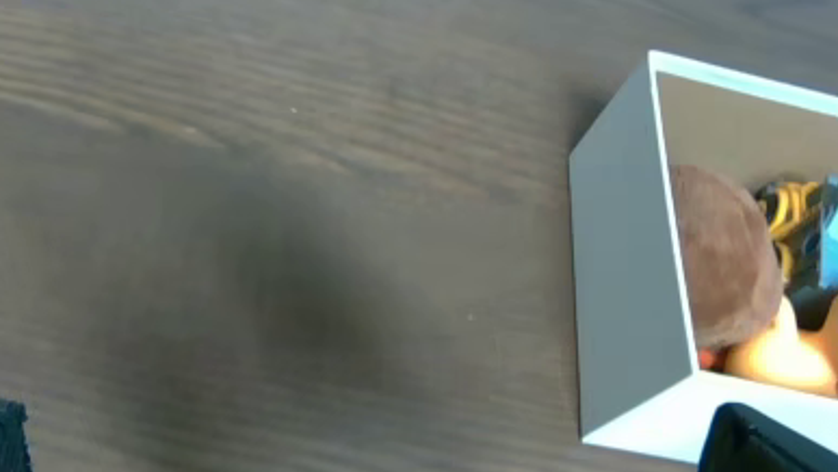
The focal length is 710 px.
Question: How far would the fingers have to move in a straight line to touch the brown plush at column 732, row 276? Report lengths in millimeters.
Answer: 305

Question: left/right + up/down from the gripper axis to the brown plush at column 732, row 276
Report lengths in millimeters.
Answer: right by 183; down by 113

